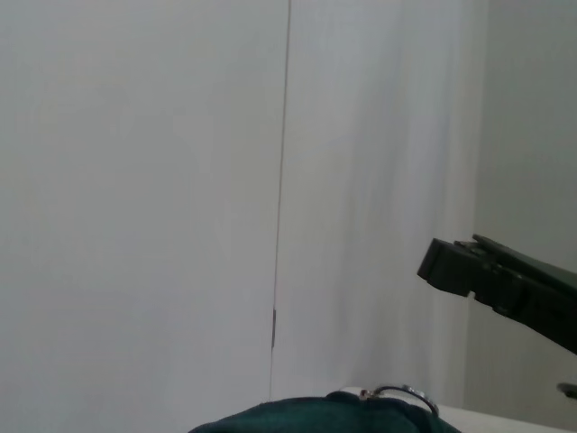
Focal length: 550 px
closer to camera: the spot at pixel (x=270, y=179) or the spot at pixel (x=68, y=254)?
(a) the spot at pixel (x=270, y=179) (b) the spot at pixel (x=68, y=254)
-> b
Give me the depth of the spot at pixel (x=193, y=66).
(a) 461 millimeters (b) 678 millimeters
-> a
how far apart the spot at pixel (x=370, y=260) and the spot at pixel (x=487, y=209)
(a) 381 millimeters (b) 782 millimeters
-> b
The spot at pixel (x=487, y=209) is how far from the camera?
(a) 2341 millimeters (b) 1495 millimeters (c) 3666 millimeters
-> b
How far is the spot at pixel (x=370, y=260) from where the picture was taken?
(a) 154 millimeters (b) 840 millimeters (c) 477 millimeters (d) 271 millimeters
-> b
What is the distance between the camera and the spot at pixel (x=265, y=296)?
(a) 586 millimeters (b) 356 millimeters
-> a
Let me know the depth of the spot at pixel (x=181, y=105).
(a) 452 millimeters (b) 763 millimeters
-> a
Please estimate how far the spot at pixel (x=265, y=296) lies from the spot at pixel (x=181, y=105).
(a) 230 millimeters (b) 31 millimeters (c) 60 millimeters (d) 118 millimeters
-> a
